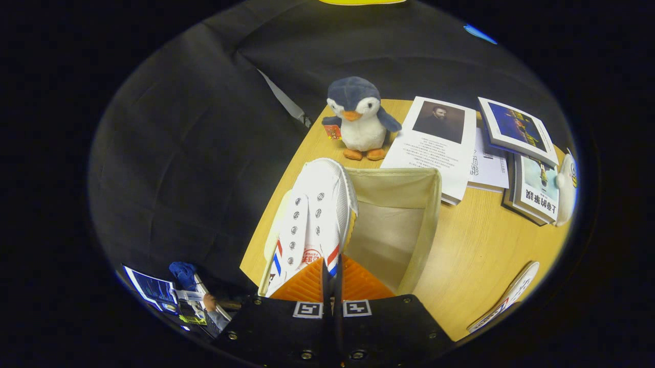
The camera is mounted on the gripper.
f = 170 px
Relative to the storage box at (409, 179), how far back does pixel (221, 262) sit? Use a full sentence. Taking the storage box at (409, 179) as the reference, pixel (221, 262) is farther away by 21.1 in.
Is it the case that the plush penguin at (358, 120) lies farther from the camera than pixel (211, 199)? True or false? False
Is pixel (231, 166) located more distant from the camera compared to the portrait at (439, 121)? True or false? True
